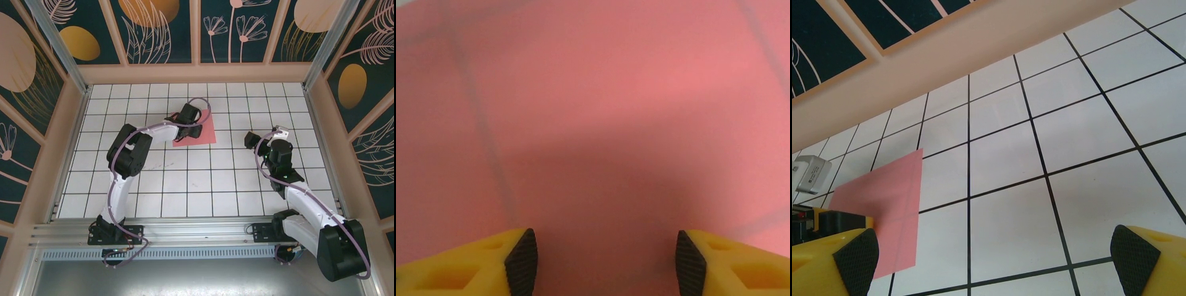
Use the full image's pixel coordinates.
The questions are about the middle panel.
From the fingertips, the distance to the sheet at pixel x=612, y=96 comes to 2 inches.
